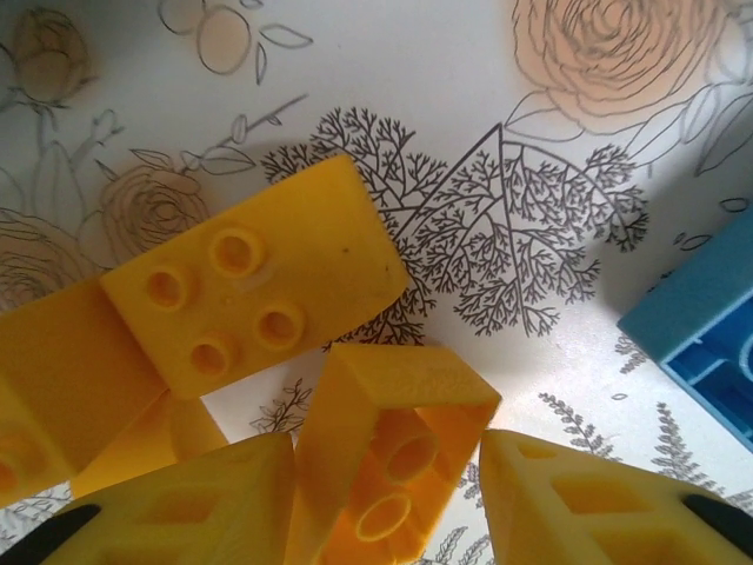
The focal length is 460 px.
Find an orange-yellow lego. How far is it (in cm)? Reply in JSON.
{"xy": [398, 417], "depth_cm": 8.2}
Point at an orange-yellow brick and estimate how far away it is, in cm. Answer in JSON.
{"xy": [77, 376], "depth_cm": 8.9}
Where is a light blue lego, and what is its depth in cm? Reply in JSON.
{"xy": [691, 324], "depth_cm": 8.1}
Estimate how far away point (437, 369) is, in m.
0.09
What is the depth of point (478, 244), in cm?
10.2
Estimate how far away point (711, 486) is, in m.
0.12
